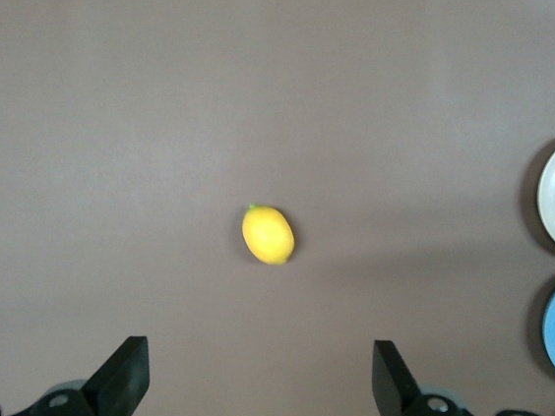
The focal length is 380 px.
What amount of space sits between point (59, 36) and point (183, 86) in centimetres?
18.8

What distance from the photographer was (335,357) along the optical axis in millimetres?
556

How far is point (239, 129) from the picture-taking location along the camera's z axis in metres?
0.55

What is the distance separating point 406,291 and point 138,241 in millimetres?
398

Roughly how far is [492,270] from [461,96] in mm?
258

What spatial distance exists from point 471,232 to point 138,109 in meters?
0.51

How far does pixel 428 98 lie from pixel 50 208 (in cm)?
56.7

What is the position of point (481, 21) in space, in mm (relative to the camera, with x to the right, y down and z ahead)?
(293, -268, 541)

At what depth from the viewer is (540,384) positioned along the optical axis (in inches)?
21.83

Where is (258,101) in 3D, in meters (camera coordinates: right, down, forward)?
(-0.027, -0.151, 0.546)

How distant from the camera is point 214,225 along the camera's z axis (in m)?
0.55

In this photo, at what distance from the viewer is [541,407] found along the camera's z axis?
0.56m

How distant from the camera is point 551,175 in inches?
20.91

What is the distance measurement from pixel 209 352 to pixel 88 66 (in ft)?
1.47

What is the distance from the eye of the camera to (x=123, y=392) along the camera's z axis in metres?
0.13

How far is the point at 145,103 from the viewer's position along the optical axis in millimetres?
548

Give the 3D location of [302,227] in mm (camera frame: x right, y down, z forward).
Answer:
(36, 29, 551)

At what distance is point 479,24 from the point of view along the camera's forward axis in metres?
0.54
